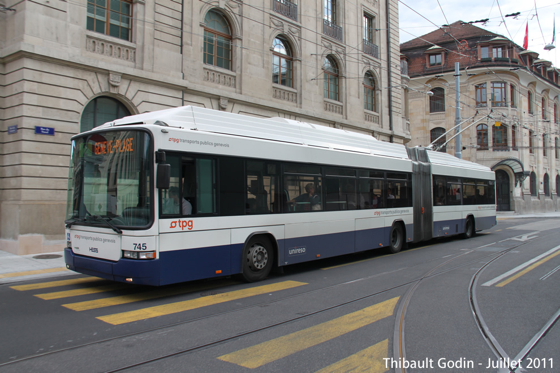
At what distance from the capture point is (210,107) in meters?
16.6

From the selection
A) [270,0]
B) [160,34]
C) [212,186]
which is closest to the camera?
[212,186]

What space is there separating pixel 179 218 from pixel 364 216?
595 cm

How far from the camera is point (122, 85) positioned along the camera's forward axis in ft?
46.4

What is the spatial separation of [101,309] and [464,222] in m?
14.7

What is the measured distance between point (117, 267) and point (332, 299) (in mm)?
3475

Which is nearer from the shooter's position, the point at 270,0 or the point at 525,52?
the point at 270,0

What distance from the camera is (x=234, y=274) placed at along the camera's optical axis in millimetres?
8344

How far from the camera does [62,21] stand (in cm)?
1277

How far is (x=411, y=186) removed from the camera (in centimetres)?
1371

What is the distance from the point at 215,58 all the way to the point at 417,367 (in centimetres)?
1561

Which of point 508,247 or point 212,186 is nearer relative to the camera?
point 212,186

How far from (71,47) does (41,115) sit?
2.38 metres

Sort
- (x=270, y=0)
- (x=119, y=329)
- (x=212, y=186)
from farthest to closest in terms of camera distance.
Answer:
(x=270, y=0) > (x=212, y=186) > (x=119, y=329)

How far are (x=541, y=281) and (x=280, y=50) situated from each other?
51.0ft

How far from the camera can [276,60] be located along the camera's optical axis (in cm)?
2012

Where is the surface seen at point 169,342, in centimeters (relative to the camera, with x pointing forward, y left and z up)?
(478, 124, -176)

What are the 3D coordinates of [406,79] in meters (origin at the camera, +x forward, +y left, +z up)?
(31.78, -9.53, 8.00)

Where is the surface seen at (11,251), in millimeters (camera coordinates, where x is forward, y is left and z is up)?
(11836, 7514, -1825)

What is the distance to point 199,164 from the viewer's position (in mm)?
7375

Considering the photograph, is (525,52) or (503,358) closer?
(503,358)

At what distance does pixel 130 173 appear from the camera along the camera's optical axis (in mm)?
6777

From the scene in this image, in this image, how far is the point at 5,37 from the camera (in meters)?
12.6
